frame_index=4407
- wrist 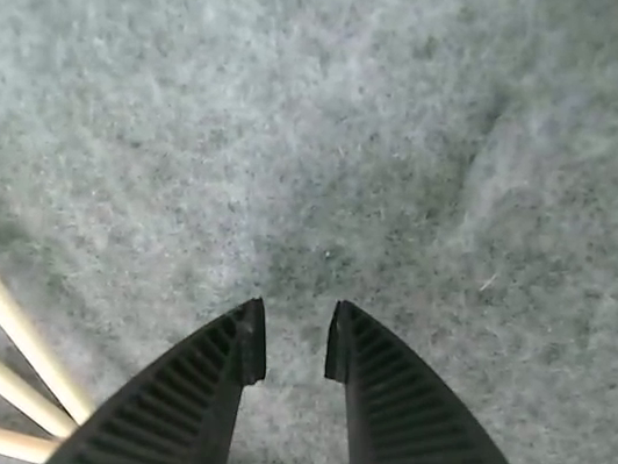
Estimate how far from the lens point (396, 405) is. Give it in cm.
9.3 cm
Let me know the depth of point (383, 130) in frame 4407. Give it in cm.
12.6 cm
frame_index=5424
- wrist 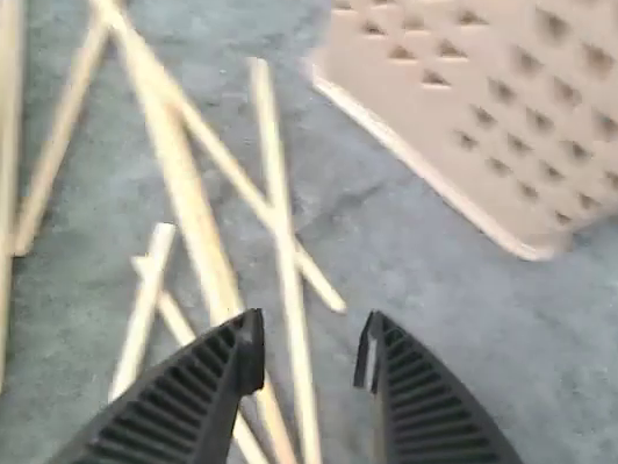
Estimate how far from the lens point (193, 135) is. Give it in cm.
23.2 cm
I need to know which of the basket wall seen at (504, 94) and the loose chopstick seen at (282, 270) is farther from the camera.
the loose chopstick
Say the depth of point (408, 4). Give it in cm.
18.6 cm
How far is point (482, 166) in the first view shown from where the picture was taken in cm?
12.6 cm
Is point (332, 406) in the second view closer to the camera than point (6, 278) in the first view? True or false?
false
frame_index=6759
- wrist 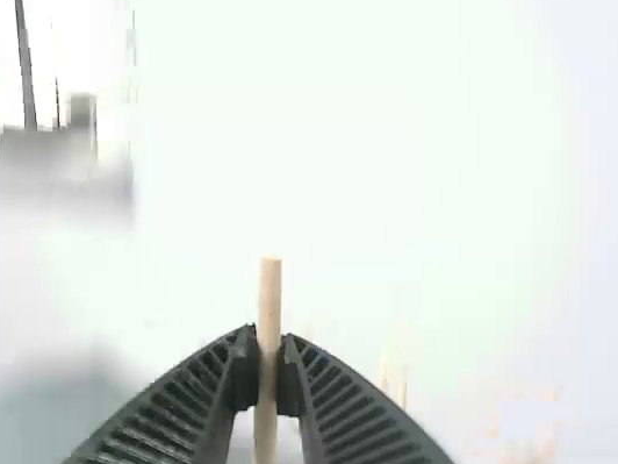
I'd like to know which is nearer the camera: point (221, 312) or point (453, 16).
point (453, 16)
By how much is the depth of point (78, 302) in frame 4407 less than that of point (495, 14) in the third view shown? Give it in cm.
27.8 cm
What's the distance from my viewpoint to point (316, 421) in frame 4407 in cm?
13.9 cm
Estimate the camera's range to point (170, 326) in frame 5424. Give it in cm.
19.9 cm
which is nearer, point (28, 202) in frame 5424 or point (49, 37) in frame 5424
point (28, 202) in frame 5424
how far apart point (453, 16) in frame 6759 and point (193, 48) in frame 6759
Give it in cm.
27.8 cm
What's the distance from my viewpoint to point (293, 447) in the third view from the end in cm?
14.0 cm
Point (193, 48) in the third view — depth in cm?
56.4 cm
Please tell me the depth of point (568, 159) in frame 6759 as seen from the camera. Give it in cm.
39.8 cm
